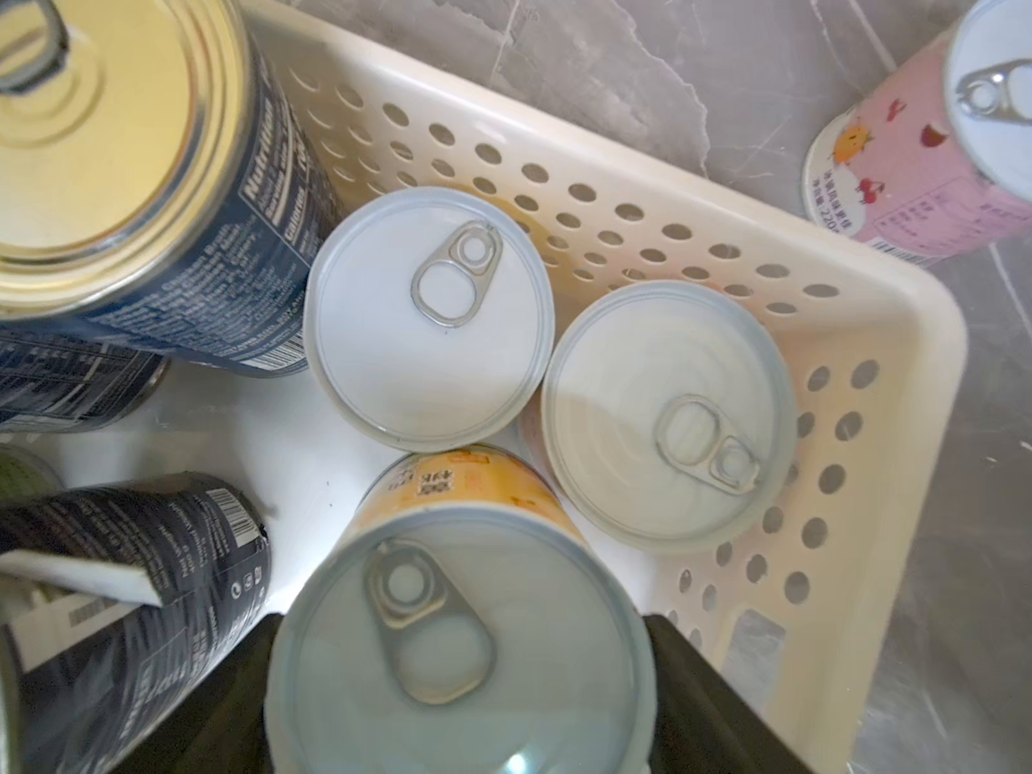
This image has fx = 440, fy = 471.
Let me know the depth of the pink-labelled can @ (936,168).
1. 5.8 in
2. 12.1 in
1

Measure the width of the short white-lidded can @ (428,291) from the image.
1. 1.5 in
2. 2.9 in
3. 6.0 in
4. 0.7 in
2

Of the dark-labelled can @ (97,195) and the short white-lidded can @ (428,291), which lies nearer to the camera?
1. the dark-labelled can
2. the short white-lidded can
1

